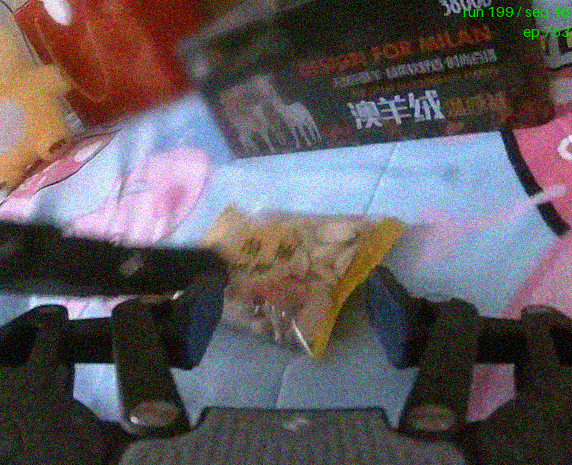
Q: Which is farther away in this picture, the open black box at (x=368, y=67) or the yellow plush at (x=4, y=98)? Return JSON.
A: {"estimate": "yellow plush"}
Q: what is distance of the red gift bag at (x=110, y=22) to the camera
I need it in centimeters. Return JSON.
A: {"estimate_cm": 43.7}
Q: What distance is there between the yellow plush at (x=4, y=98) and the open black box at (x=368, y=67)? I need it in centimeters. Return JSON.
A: {"estimate_cm": 46.9}
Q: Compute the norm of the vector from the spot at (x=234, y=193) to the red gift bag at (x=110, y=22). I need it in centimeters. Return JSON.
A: {"estimate_cm": 30.8}
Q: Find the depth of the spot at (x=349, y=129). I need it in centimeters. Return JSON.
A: {"estimate_cm": 23.5}
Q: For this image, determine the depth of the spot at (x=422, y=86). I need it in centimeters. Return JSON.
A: {"estimate_cm": 19.7}
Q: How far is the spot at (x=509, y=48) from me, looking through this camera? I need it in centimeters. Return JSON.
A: {"estimate_cm": 16.5}
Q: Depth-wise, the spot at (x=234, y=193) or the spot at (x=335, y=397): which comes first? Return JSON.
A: {"estimate": "spot at (x=335, y=397)"}
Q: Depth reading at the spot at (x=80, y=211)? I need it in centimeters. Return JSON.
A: {"estimate_cm": 35.1}
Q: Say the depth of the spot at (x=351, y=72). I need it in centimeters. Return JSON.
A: {"estimate_cm": 20.9}
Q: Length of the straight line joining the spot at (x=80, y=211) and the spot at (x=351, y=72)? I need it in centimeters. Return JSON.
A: {"estimate_cm": 24.9}
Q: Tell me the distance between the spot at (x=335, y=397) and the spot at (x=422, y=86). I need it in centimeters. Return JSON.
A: {"estimate_cm": 13.8}
